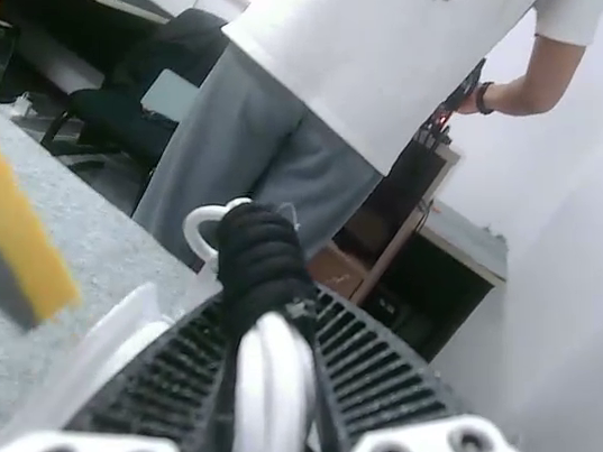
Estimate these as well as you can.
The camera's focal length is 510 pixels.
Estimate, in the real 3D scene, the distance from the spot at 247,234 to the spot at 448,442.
6.6 cm

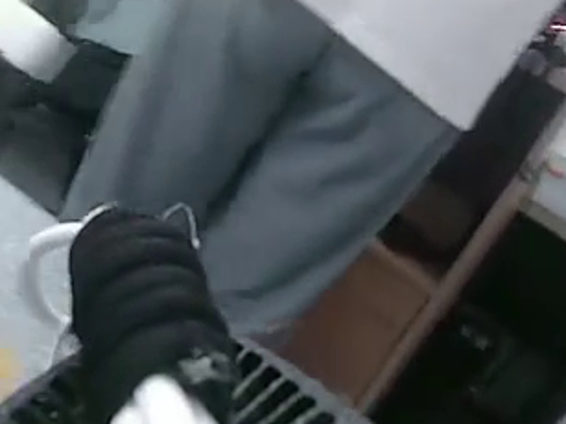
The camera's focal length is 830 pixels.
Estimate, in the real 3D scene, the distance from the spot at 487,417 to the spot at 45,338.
110.3 cm

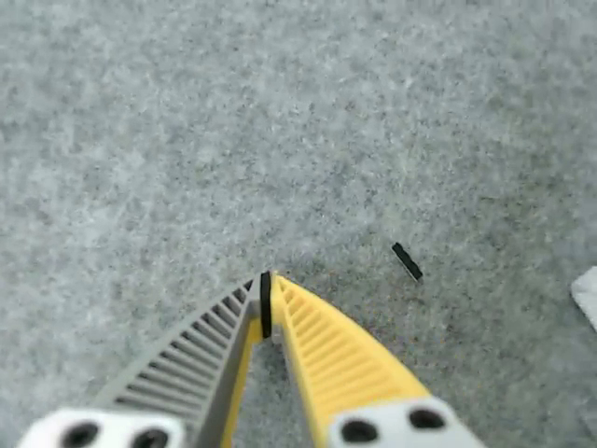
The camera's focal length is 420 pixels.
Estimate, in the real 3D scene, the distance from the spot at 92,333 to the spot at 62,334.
0.9 cm

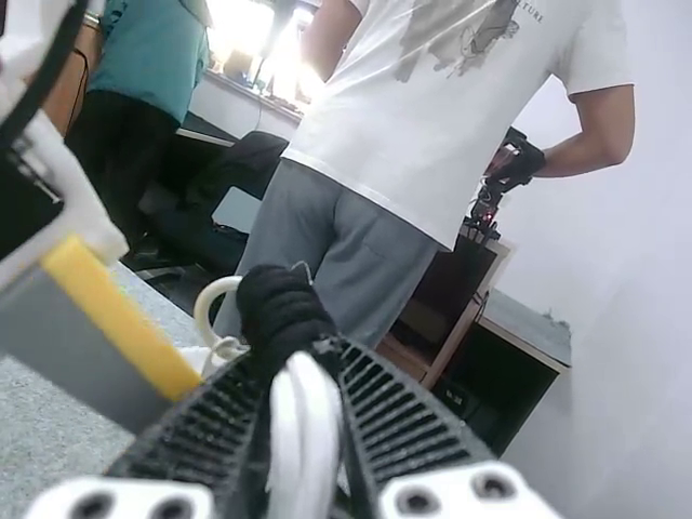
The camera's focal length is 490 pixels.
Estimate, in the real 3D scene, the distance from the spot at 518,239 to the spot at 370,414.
179.4 cm

